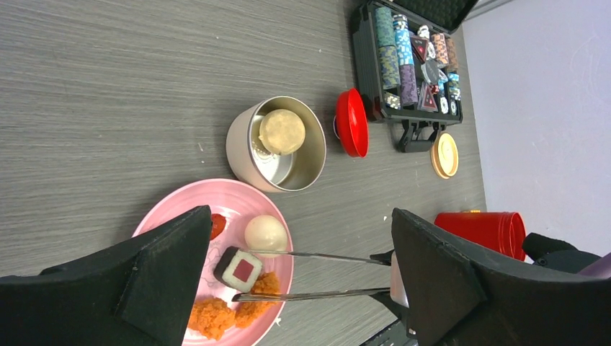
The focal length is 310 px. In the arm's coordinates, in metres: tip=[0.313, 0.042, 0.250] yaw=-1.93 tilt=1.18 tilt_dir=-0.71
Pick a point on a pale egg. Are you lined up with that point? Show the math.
Pale egg: pixel (266, 237)
Where the gripper would land, going straight down: (161, 223)
Offset right in the picture ≈ 0.109 m
Offset up in the picture ≈ -0.016 m
Picture right, in the arm's axes = (cos(yaw), sin(yaw)) = (cos(-1.93), sin(-1.93)) = (-0.352, -0.936)
Picture up, in the arm's axes = (-sin(yaw), cos(yaw)) = (0.936, -0.352)
Move = offset right × picture right + offset up × picture up = 0.109 × (-0.352, -0.936) + (-0.016) × (0.936, -0.352) = (-0.053, -0.096) m
Target = tip + move = (0.313, 0.042) + (-0.053, -0.096) = (0.260, -0.054) m
Length of the move = √((-0.053)² + (-0.096)²) = 0.110 m
Lined up (within 0.02 m)? 0.110 ≥ 0.02, so no
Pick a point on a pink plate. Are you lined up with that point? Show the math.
Pink plate: pixel (232, 197)
Where the gripper would land, going straight down: (161, 223)
Offset right in the picture ≈ 0.074 m
Offset up in the picture ≈ 0.031 m
Picture right, in the arm's axes = (cos(yaw), sin(yaw)) = (cos(-1.93), sin(-1.93)) = (-0.352, -0.936)
Picture up, in the arm's axes = (-sin(yaw), cos(yaw)) = (0.936, -0.352)
Move = offset right × picture right + offset up × picture up = 0.074 × (-0.352, -0.936) + 0.031 × (0.936, -0.352) = (0.003, -0.080) m
Target = tip + move = (0.313, 0.042) + (0.003, -0.080) = (0.316, -0.038) m
Length of the move = √(0.003² + (-0.080)²) = 0.080 m
Lined up (within 0.02 m)? 0.080 ≥ 0.02, so no
